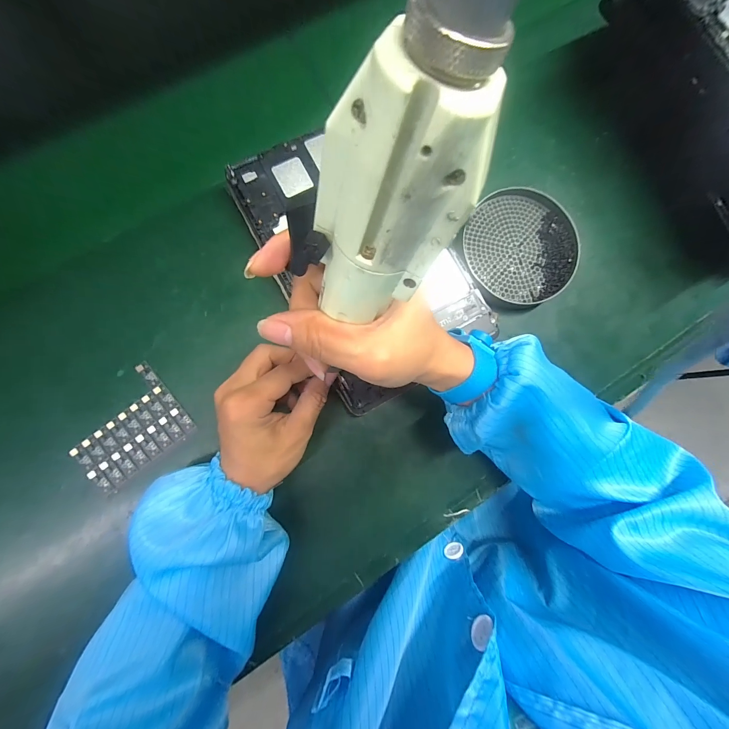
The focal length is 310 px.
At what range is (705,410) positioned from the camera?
3.300ft

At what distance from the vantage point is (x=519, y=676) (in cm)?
17.7

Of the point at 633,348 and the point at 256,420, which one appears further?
the point at 633,348

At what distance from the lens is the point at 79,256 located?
0.957 feet

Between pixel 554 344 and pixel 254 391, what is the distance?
293mm

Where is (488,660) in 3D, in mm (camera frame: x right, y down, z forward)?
(72, 171, 178)

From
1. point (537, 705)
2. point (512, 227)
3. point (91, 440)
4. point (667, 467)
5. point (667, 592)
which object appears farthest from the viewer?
point (512, 227)

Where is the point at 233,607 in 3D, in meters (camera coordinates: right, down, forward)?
(-0.091, 0.168, 0.213)

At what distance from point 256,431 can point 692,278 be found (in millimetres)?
447

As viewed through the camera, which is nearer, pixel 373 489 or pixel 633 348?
pixel 373 489

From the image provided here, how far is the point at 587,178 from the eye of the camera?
323 millimetres

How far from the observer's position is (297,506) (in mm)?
274

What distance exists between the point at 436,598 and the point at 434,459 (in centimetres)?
11.8

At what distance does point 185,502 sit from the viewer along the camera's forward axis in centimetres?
22.1

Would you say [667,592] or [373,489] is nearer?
[667,592]

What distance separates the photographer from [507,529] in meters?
0.35

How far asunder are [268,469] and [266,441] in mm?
21

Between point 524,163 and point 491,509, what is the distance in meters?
0.39

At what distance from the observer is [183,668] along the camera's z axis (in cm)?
20.6

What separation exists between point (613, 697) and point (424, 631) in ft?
0.41

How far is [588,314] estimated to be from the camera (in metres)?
0.31

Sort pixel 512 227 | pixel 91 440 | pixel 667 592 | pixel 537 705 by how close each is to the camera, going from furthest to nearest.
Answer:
pixel 512 227 > pixel 91 440 > pixel 667 592 > pixel 537 705

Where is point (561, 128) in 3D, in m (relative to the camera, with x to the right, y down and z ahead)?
(0.211, -0.252, 0.329)
